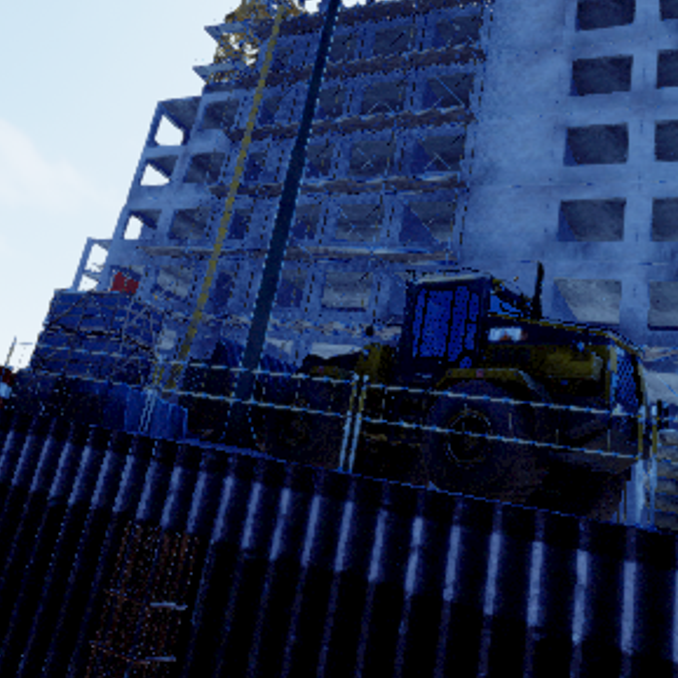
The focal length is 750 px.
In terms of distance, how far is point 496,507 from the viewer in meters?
9.93

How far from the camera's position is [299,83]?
149 ft

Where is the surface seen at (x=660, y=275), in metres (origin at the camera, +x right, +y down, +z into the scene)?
(13.76, -2.99, 33.35)

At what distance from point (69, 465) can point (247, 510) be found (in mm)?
3761

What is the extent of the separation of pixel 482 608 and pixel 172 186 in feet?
139

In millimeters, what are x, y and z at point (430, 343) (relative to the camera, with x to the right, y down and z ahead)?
(4297, -45, 37097)

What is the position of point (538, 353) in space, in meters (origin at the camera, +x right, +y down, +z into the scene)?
(3.36, 0.13, 13.31)

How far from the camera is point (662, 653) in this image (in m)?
8.91

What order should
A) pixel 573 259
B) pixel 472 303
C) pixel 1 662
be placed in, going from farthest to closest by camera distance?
pixel 573 259, pixel 472 303, pixel 1 662

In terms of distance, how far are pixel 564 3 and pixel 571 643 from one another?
38041mm

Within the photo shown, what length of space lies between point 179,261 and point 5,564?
34025 mm

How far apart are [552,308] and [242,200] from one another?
19.2 meters

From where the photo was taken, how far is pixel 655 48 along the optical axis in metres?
36.1

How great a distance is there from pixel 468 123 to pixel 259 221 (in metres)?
13.4

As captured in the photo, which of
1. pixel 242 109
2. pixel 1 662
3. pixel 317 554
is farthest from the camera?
pixel 242 109

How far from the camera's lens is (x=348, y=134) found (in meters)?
42.9

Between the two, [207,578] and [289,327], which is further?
[289,327]

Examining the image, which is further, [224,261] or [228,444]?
[224,261]

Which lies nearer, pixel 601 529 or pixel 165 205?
pixel 601 529

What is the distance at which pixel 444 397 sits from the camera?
1310 cm

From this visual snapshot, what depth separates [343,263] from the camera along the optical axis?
4052 centimetres

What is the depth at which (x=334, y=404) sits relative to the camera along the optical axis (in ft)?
49.2

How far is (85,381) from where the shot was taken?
14938 millimetres
